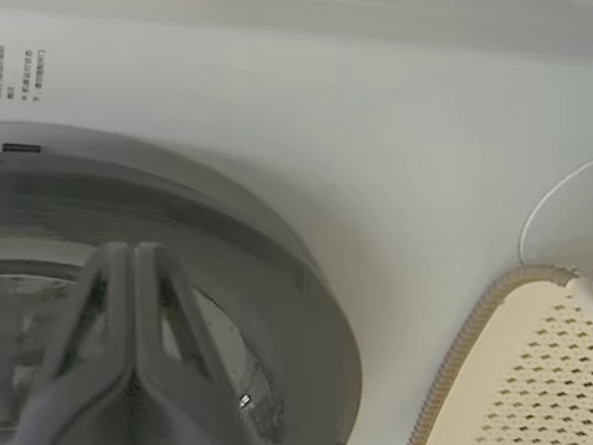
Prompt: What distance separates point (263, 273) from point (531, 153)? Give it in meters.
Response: 0.193 meters

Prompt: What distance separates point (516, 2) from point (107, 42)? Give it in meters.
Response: 0.301 meters

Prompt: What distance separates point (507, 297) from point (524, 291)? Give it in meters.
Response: 0.012 meters

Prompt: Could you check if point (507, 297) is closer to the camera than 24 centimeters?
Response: No

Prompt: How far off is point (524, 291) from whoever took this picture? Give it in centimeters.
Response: 53.9 centimeters

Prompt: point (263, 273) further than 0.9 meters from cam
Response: No

